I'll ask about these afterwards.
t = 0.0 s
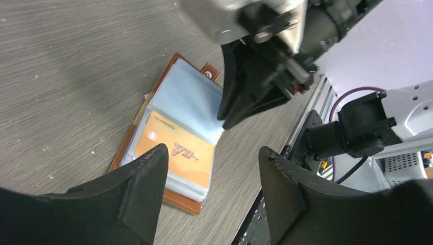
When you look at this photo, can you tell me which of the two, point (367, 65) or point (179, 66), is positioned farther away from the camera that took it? Point (367, 65).
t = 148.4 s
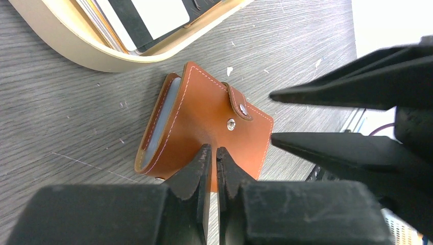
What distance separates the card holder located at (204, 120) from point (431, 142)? 4.8 inches.
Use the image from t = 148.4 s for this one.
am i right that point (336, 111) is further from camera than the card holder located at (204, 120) Yep.
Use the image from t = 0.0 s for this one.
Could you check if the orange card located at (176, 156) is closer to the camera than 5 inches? Nope.
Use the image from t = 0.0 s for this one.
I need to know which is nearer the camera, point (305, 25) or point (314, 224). Point (314, 224).
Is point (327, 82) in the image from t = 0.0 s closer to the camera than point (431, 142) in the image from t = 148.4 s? Nope.
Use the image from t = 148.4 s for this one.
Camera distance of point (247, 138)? 6.9 inches.
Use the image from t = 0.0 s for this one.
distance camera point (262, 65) 5.9 inches.
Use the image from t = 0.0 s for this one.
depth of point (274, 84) 6.5 inches.
